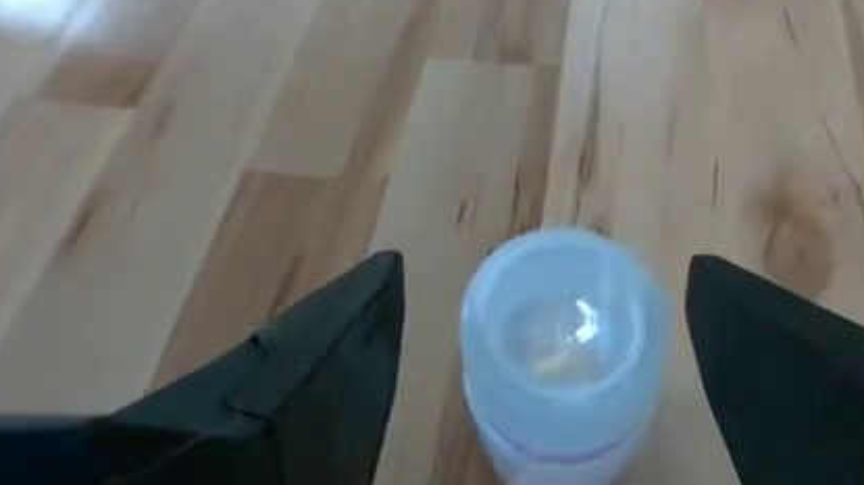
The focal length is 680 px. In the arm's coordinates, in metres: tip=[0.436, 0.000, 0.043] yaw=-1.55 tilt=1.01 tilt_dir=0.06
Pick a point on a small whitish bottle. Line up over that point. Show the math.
Small whitish bottle: pixel (561, 350)
Spot straight below the gripper: (560, 287)
Gap right in the image: about -0.001 m
Gap up in the image: about -0.012 m
Image right, in the arm's axes = (cos(yaw), sin(yaw)) = (cos(-1.55), sin(-1.55)) = (0.021, -1.000)
Image up, in the arm's axes = (-sin(yaw), cos(yaw)) = (1.000, 0.021)
Move = gap right * image right + gap up * image up = -0.001 * (0.021, -1.000) + (-0.012) * (1.000, 0.021) = (-0.012, 0.001) m
New position = tip + move = (0.436, 0.000) + (-0.012, 0.001) = (0.424, 0.001) m
Distance to move = sqrt((-0.012)^2 + 0.001^2) = 0.012 m
Lined up before the move (within 0.02 m)? 0.012 < 0.02, so yes
